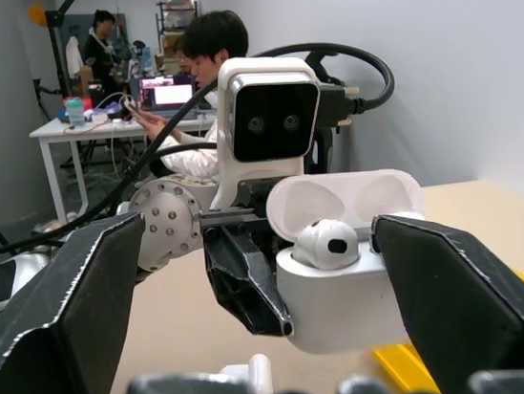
Does the earbud near (327, 244) stretch wider than 2 inches? Reply YES or NO.
Answer: NO
